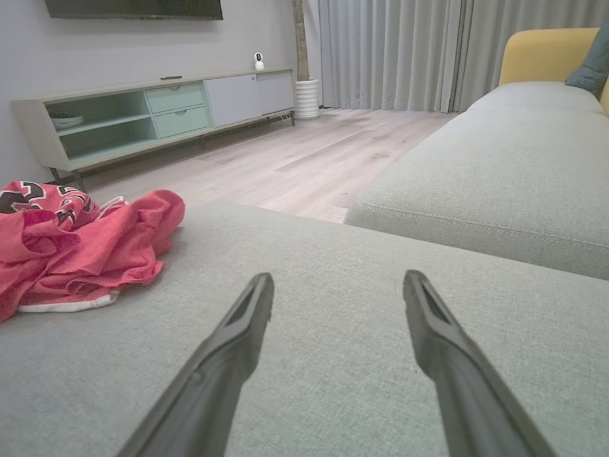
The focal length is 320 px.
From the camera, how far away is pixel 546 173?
554 mm

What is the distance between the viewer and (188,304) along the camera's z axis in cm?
30.8

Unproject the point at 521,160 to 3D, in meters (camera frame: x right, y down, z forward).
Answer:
(0.435, -0.139, 0.619)

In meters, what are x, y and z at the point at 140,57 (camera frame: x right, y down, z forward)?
(-1.117, -1.165, 2.371)

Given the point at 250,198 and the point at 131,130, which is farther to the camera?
the point at 131,130

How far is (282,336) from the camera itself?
0.253 metres

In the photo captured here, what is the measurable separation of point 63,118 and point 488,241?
7.125ft

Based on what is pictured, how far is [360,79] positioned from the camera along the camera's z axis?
3.863 metres

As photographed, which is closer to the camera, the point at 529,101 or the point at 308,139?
the point at 529,101

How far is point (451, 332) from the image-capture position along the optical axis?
76 mm

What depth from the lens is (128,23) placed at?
227.0 cm

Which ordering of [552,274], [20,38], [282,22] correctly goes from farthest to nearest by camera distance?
[282,22]
[20,38]
[552,274]

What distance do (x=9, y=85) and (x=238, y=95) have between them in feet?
4.468

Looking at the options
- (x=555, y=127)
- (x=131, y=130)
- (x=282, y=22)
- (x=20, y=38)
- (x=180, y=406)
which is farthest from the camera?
(x=282, y=22)

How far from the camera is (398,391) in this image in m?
0.195

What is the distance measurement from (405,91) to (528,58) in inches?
60.74

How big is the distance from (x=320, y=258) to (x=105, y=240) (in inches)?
8.49

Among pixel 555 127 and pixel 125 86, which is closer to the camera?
pixel 555 127

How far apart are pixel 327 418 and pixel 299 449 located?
2.3 centimetres

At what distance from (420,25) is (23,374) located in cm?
393.7

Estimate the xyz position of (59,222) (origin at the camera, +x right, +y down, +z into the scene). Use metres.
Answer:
(-0.280, -0.006, 0.390)

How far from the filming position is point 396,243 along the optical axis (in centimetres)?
38.8

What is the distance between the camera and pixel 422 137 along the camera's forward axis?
96.53 inches
